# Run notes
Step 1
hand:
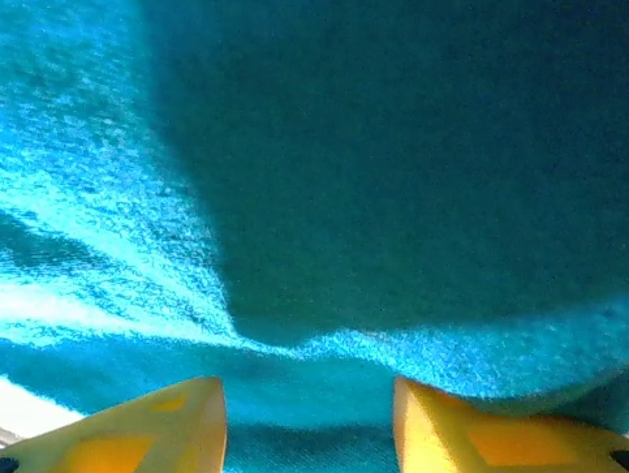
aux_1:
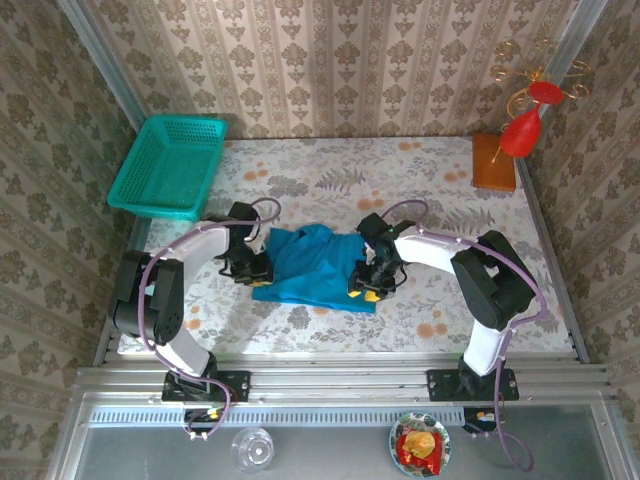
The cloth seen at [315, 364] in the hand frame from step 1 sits 0.102 metres from the camera.
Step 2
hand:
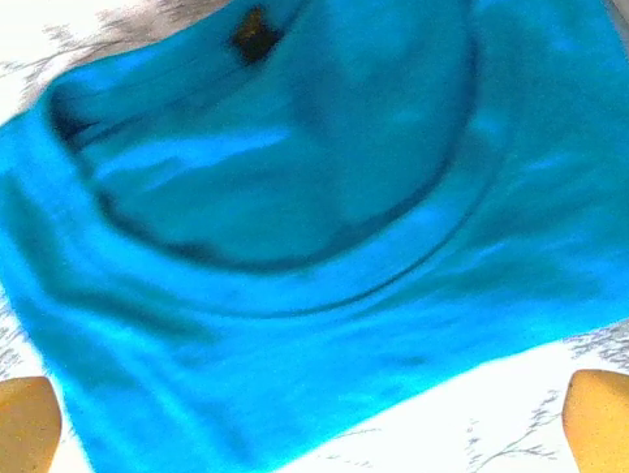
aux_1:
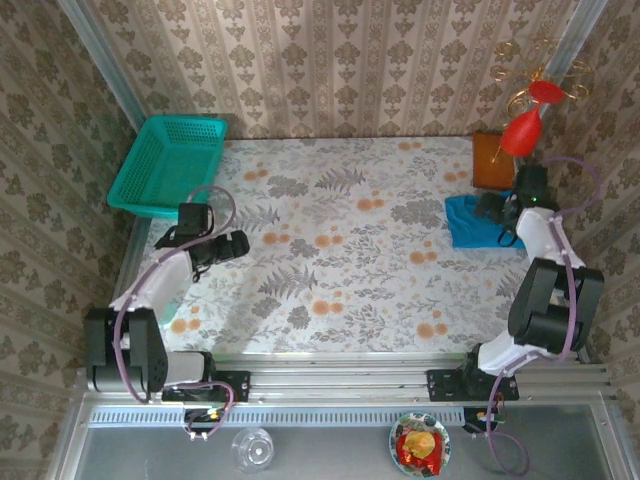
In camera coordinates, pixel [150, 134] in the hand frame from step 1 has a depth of 0.076 metres.
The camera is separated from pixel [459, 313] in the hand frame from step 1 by 0.079 metres.
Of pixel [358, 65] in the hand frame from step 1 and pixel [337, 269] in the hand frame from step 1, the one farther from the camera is pixel [337, 269] in the hand frame from step 1.
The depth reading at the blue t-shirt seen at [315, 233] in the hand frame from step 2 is 0.164 metres.
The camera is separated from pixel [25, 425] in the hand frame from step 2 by 0.085 metres.
